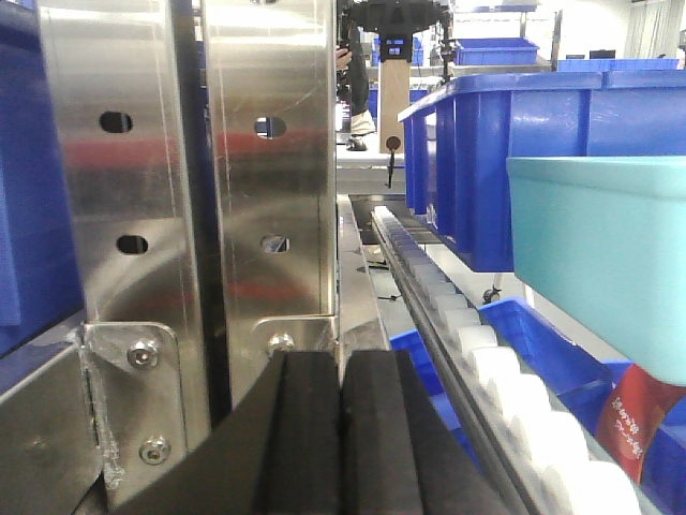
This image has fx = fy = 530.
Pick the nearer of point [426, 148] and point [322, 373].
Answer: Point [322, 373]
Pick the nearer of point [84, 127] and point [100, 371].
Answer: Point [84, 127]
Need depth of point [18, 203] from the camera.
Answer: 0.232 m
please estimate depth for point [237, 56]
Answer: 0.203 m
